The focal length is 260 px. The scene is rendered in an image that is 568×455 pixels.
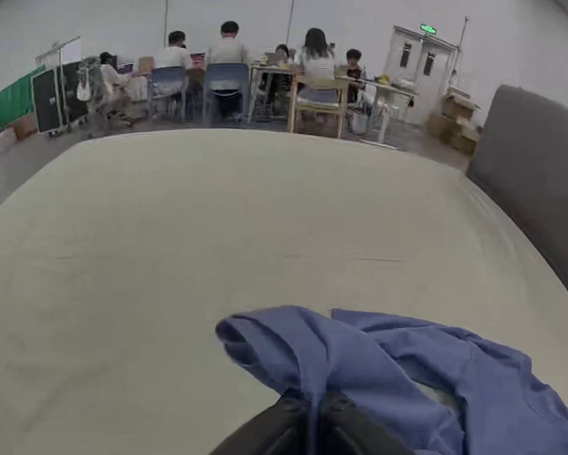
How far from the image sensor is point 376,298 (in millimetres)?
395

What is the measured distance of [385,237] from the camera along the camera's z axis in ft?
1.763

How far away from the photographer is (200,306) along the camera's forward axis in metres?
0.361

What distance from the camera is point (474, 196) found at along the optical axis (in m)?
0.842

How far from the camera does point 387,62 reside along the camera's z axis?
463.1 cm

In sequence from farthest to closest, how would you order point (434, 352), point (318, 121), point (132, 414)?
point (318, 121) > point (434, 352) > point (132, 414)

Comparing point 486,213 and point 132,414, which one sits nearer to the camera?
point 132,414

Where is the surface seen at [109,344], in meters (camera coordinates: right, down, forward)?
(-0.251, 0.149, 0.290)

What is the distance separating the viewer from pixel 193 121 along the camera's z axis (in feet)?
10.582

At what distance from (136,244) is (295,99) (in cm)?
256.1

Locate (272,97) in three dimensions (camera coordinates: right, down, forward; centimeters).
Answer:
(-22.6, -212.7, 397.2)

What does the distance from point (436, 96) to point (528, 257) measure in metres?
6.108

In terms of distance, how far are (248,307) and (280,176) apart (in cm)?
45.2

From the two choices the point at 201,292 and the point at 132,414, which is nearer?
the point at 132,414

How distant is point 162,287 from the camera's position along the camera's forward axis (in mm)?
382

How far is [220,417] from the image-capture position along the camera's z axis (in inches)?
9.21

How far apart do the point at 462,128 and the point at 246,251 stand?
17.100 feet

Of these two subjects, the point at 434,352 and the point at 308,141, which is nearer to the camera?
the point at 434,352

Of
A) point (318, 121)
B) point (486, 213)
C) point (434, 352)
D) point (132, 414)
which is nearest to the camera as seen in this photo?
point (132, 414)

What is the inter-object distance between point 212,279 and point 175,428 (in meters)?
0.234

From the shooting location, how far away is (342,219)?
57.7 cm

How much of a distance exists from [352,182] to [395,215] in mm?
178

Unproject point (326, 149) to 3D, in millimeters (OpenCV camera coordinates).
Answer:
(160, -306, 985)
